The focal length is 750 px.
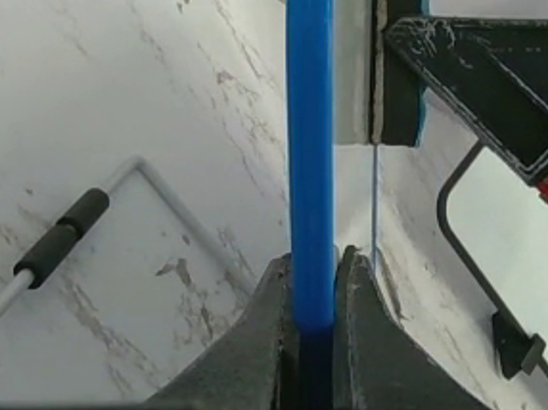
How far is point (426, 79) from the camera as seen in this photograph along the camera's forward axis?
0.949 ft

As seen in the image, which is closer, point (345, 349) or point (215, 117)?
point (345, 349)

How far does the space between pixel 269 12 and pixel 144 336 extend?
0.317 meters

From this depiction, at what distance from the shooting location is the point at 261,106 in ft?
1.509

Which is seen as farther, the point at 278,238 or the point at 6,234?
the point at 278,238

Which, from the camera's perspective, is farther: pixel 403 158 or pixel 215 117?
pixel 403 158

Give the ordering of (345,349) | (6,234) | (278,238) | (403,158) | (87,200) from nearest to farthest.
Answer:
(345,349)
(6,234)
(87,200)
(278,238)
(403,158)

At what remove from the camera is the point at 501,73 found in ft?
0.919

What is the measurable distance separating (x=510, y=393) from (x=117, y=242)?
0.381 metres

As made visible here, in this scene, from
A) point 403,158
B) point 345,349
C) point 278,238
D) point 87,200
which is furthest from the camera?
point 403,158

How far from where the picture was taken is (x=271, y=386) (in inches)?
3.37

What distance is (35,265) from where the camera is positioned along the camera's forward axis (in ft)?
0.846

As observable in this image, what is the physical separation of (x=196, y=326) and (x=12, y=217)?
0.294 ft

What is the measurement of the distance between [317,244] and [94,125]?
0.787ft

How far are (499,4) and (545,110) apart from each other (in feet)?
1.406

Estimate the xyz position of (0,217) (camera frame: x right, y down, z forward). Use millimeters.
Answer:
(-92, 4, 260)

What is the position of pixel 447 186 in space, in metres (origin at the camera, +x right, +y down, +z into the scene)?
(0.125, -0.013, 0.534)

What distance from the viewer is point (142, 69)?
37.3 centimetres

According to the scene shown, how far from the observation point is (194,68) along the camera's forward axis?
416 millimetres

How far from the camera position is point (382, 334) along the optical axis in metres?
0.102

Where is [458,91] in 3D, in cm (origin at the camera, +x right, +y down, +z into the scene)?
(7.2, -4.4, 28.6)

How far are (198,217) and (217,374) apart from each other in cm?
26.3

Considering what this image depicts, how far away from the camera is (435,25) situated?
28.7 cm
